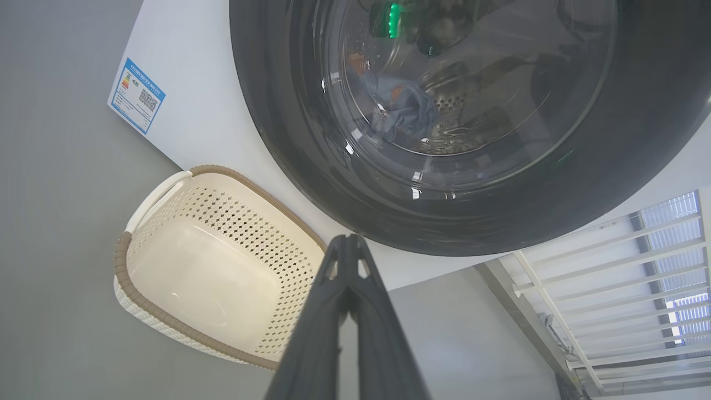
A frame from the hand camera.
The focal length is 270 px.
sensor-to-spot at pixel 234,37 distance	275 mm
the spot at pixel 592,79 camera depth	251 mm
more distant of the spot at pixel 165,133 / the spot at pixel 283,83	the spot at pixel 165,133
far object the spot at pixel 264,113 vs the spot at pixel 180,204	the spot at pixel 180,204
range to the spot at pixel 647,203	315 mm
